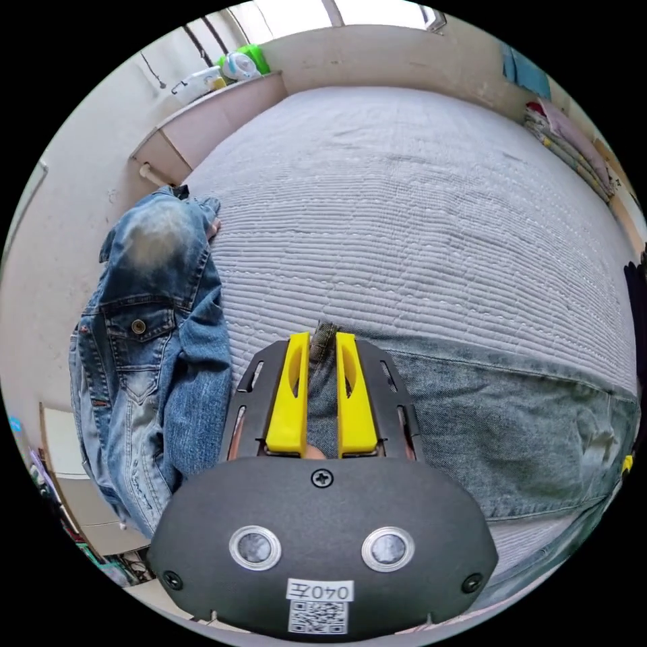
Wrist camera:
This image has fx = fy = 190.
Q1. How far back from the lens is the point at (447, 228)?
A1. approx. 0.207 meters

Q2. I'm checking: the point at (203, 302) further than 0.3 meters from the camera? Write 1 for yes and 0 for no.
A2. 0

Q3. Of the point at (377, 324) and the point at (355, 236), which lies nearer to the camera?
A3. the point at (377, 324)

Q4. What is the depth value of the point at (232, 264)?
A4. approx. 0.261 meters

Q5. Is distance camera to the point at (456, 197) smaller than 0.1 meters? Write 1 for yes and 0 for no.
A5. 0

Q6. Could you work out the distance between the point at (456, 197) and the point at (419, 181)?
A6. approx. 0.068 meters

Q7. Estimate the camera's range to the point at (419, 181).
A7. approx. 0.243 meters

